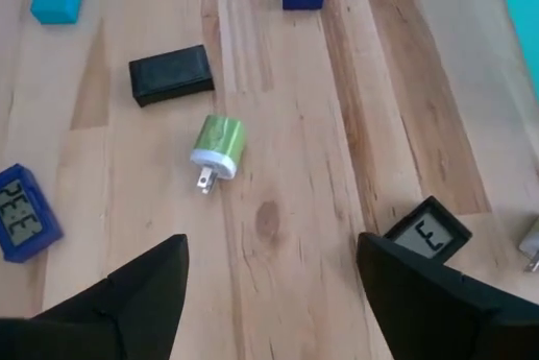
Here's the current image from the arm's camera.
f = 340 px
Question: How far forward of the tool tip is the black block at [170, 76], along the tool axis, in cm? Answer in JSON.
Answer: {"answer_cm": 17.9}

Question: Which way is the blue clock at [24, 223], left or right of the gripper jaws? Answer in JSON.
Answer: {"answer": "left"}

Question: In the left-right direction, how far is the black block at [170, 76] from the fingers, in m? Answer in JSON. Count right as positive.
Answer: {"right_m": -0.071}

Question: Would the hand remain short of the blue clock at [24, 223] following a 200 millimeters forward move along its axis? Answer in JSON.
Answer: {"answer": false}

